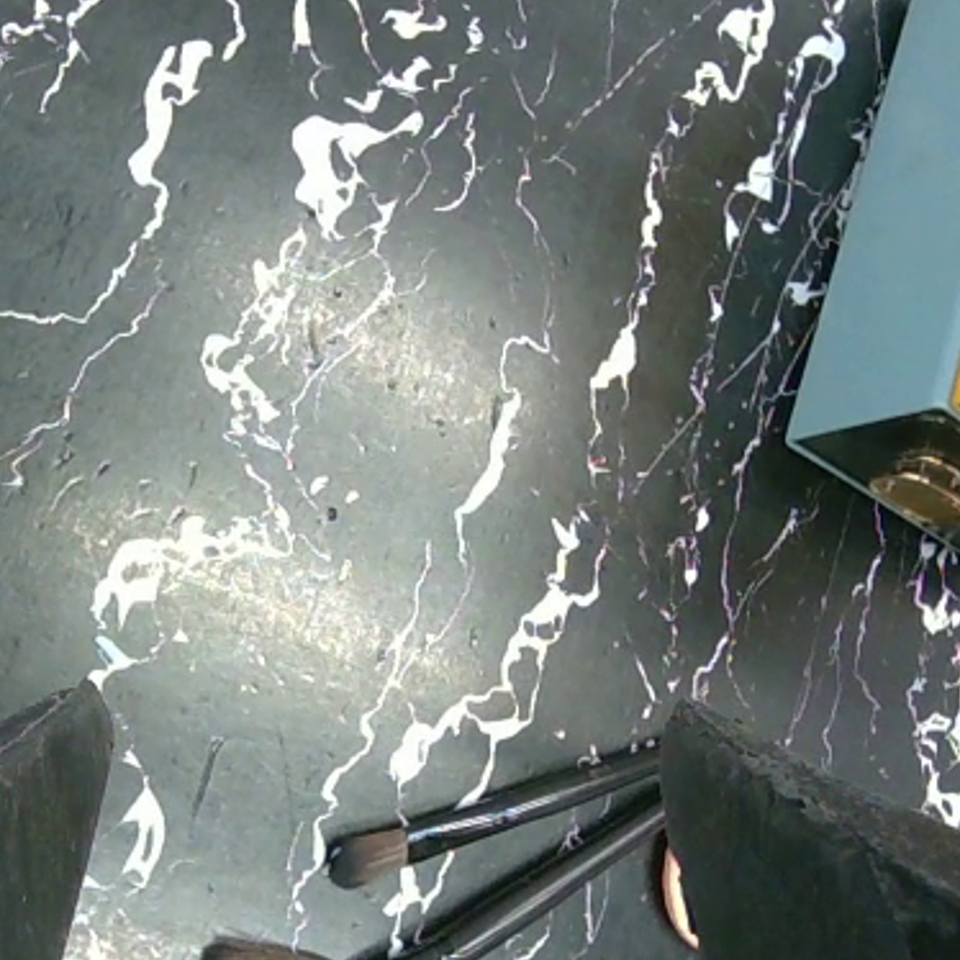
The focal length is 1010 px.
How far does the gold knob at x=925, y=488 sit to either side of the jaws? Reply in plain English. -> 20.1 centimeters to the right to line up with the gold knob at x=925, y=488.
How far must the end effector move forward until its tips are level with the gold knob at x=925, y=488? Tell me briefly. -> About 18.9 centimeters, forward only.
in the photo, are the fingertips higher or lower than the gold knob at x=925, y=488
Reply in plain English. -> In the photo, the fingertips appear lower than the gold knob at x=925, y=488.
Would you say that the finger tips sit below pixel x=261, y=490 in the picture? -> Yes.
